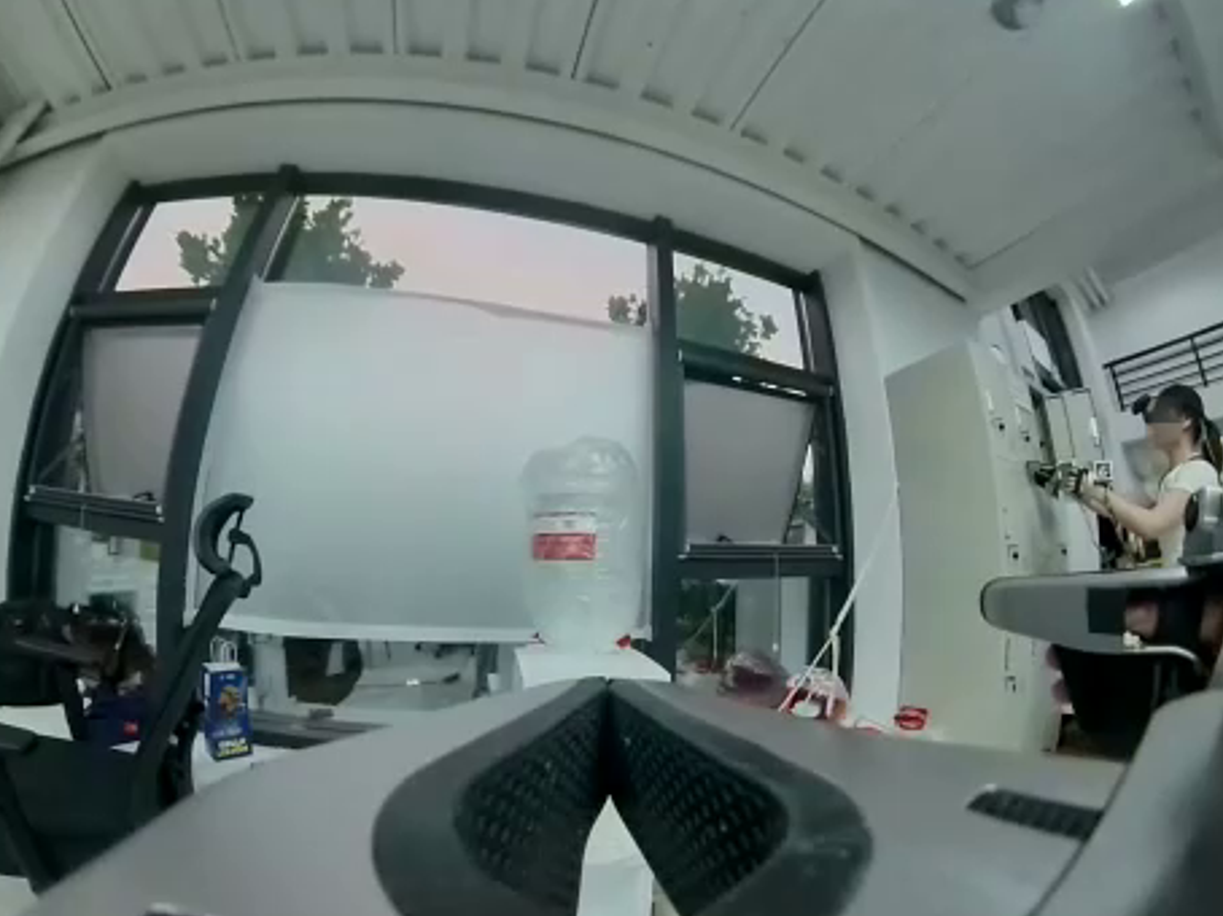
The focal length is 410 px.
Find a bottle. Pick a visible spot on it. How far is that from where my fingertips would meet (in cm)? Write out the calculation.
Where the fingertips would meet: pixel (633, 668), depth ≈ 11.0 cm
Bottle: pixel (583, 488), depth ≈ 82.6 cm
Ahead = object depth − fingertip depth = 82.6 − 11.0 = 71.6 cm
Right of the fingertips ≈ -5.4 cm
Down from the fingertips ≈ -3.8 cm
Straight-line distance = √(ahead² + right² + down²) = √(71.6² + (-5.4)² + (-3.8)²) = 71.9 cm
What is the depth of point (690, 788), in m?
0.074
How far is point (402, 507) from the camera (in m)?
1.254
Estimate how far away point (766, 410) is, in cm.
176.5
